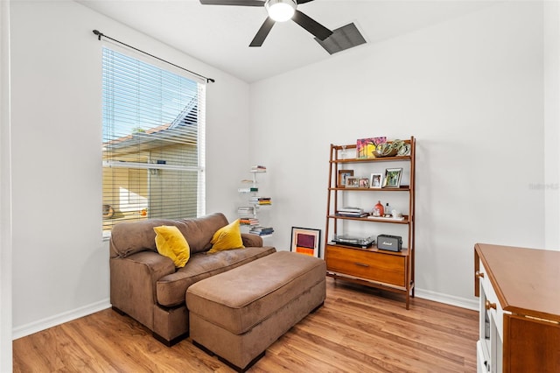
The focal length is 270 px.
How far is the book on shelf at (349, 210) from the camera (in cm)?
310.0
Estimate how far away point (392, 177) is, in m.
2.912
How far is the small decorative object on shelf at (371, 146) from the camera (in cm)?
300.0
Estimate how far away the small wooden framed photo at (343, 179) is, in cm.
329.1
